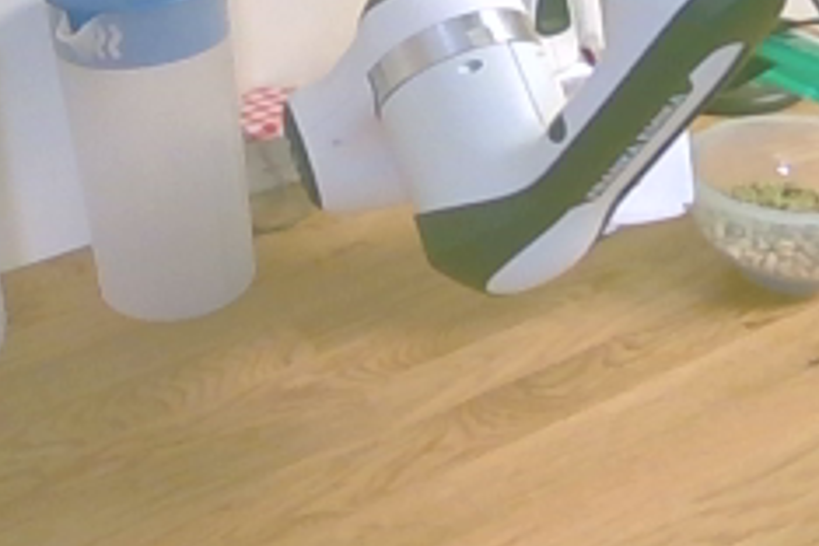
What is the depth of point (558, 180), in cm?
64.5
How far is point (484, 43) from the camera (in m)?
0.70
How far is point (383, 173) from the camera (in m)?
0.78
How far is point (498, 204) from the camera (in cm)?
67.6
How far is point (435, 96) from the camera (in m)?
0.70
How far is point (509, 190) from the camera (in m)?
0.67
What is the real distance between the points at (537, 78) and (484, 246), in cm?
9.2
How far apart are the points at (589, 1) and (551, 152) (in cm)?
20.7
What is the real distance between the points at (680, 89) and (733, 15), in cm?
4.4
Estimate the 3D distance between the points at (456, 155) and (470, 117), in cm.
2.1
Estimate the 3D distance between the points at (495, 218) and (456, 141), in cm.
4.5
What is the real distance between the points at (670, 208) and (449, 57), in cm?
25.9
